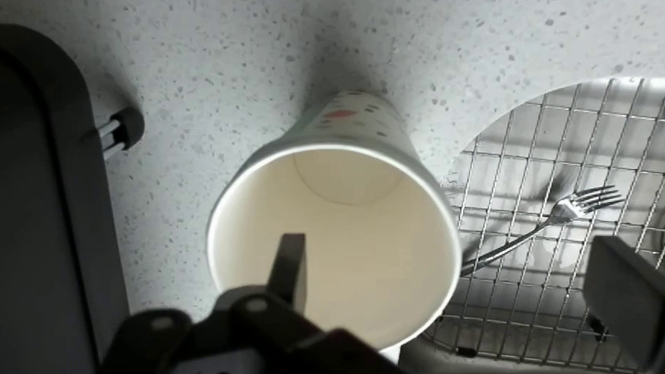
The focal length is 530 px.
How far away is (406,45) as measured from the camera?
0.264m

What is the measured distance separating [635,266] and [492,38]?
15.7 centimetres

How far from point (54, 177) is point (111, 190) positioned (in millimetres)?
104

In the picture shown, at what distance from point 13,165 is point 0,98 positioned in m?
0.023

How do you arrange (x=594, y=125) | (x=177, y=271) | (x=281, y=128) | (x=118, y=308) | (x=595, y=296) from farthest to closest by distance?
(x=594, y=125)
(x=177, y=271)
(x=281, y=128)
(x=118, y=308)
(x=595, y=296)

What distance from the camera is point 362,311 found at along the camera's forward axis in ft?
0.693

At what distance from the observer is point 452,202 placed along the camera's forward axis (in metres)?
0.550

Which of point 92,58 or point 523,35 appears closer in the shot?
point 523,35

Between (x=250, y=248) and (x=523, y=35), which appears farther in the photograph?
(x=523, y=35)

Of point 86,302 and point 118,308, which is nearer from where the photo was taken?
point 86,302

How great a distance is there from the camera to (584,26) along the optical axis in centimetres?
25.3

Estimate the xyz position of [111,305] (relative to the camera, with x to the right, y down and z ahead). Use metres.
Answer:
(-0.107, 0.058, 0.257)

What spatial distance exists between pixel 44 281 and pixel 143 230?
0.379ft

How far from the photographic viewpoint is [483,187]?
0.539 meters

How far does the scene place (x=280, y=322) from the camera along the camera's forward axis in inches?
4.25

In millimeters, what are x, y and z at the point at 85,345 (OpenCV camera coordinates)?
(-113, 73, 244)

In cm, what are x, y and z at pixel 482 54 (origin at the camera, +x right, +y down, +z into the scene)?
(7.5, -6.6, 26.3)

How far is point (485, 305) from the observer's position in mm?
601

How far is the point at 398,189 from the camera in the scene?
0.911 feet

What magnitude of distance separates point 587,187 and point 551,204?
37mm

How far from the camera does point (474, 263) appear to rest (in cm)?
57.4

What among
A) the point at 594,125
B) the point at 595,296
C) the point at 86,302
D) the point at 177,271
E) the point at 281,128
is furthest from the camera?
the point at 594,125

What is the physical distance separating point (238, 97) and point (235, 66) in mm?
17
